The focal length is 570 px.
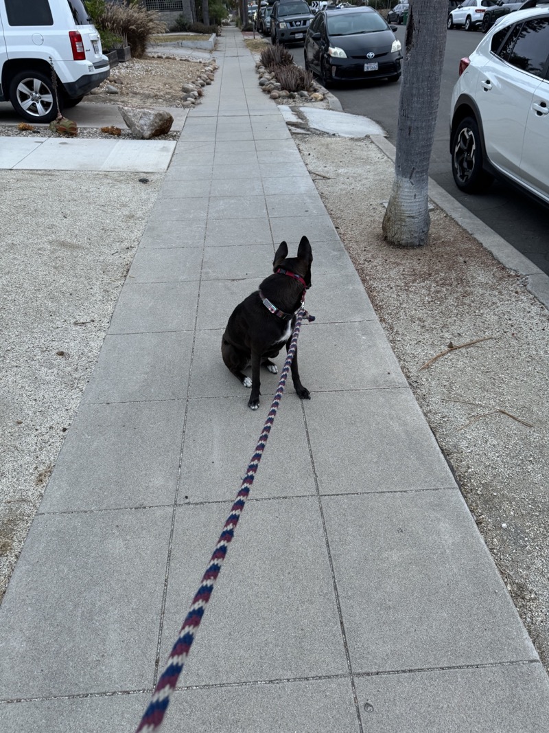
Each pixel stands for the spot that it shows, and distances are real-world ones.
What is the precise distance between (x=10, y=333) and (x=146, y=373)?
1435mm

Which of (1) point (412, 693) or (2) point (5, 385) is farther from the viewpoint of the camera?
(2) point (5, 385)

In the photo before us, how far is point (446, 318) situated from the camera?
495 cm

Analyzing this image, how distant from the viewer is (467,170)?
24.7 ft

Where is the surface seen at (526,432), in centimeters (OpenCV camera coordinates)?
(161, 42, 363)

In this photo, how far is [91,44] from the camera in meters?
10.7

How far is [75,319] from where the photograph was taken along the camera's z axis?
501 cm

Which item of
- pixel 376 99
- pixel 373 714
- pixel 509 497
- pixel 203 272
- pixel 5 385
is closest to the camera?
pixel 373 714

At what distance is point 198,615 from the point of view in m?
1.52

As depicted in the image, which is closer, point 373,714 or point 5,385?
point 373,714

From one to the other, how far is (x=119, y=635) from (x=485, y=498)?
2.02 metres

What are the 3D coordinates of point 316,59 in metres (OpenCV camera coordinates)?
(1.17, -8.51, 15.68)

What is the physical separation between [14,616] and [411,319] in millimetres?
3736

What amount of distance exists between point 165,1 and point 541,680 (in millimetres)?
40517

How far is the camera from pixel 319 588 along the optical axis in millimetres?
2633

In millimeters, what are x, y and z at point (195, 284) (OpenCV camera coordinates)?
(-763, -800, 5488)

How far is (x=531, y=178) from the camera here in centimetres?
592

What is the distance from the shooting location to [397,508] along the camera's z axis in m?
3.04

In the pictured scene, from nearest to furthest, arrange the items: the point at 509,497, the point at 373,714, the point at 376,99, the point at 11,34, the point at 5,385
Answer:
the point at 373,714
the point at 509,497
the point at 5,385
the point at 11,34
the point at 376,99

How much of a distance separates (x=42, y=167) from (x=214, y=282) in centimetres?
487

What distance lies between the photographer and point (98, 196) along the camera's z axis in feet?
25.4

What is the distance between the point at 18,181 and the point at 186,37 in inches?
1014
